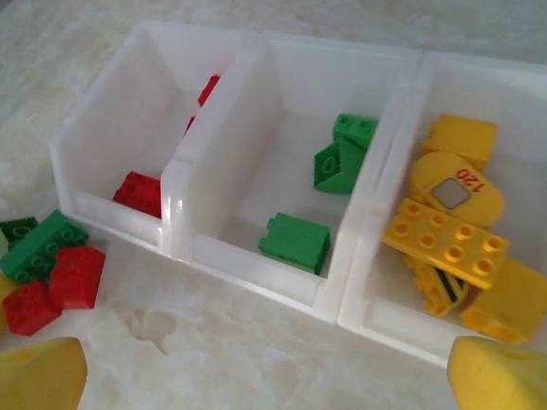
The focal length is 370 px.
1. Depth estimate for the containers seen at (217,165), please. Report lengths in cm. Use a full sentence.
Seen from the camera, the containers seen at (217,165) lies at a depth of 26.2 cm.
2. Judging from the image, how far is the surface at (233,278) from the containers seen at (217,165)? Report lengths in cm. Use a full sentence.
The surface at (233,278) and the containers seen at (217,165) are 8.0 cm apart.
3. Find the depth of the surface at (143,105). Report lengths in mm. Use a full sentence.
Along the camera's viewing axis, the surface at (143,105) is 347 mm out.
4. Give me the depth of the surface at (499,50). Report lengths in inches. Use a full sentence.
Looking through the camera, the surface at (499,50) is about 13.2 in away.
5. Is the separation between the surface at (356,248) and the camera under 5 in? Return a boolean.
False
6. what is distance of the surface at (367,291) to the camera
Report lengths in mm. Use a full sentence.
The distance from the camera to the surface at (367,291) is 208 mm.
